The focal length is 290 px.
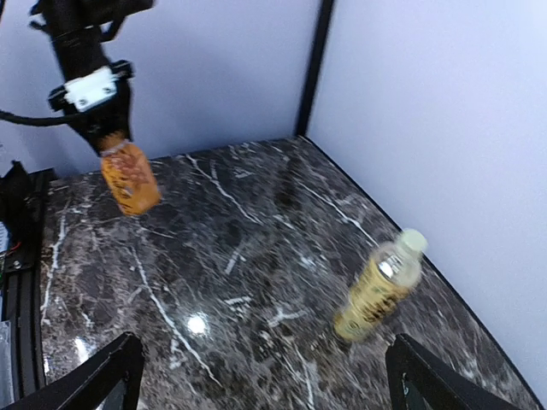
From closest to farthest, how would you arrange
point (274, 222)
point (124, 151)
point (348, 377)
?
point (124, 151)
point (348, 377)
point (274, 222)

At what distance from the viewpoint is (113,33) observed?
0.249 m

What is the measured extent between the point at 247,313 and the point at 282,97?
0.606 meters

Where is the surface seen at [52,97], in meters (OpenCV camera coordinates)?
(-0.215, -0.109, 0.228)

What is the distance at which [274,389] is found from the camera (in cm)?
33.6

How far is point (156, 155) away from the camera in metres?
0.728

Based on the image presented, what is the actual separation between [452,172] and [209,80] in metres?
0.580

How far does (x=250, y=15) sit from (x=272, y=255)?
0.546 metres

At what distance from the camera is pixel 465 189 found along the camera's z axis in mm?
462

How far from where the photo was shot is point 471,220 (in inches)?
18.11

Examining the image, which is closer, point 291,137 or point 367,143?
point 367,143

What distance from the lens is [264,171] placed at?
2.266 feet

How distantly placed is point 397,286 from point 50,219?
61.2 centimetres

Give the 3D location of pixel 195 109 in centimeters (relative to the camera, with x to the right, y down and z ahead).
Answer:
(-17.6, -24.2, 69.8)

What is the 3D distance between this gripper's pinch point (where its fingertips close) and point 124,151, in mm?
308

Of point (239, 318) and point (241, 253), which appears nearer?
point (239, 318)

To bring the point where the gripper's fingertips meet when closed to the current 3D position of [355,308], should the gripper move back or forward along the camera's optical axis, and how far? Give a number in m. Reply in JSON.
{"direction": "forward", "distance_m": 0.253}

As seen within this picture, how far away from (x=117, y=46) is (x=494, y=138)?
750 millimetres

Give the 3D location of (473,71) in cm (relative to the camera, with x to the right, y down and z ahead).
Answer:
(36.5, -23.6, 38.8)

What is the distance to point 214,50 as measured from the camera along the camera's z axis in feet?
2.025

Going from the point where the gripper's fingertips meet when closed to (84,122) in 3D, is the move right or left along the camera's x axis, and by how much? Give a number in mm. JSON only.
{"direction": "left", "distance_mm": 159}

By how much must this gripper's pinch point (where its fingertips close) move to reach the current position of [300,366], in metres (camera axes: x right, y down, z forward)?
(0.049, 0.172, 0.272)

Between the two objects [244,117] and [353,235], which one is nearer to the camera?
[353,235]

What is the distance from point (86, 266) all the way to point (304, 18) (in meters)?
0.753

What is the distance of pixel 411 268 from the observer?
0.284 metres

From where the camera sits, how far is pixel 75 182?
575 mm

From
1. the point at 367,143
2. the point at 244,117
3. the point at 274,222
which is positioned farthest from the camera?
the point at 244,117
